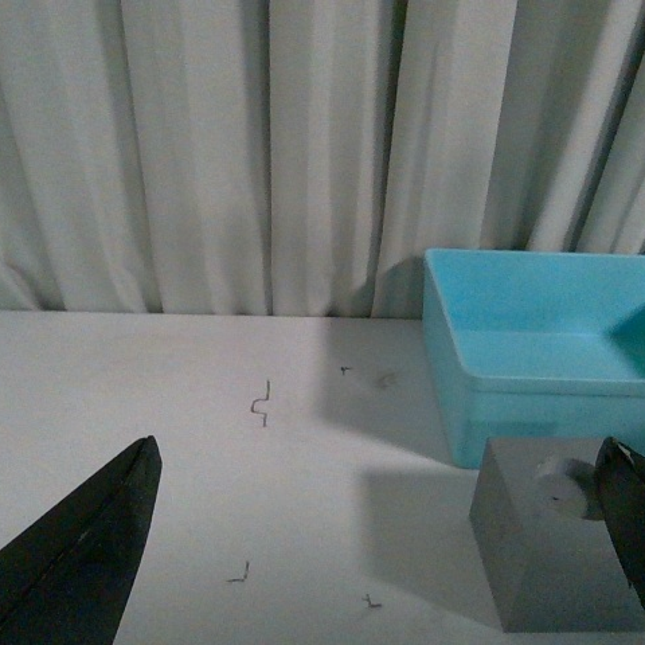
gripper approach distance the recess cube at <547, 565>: 112 mm
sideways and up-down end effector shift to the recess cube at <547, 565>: 118 mm right, 189 mm down
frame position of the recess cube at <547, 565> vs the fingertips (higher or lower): lower
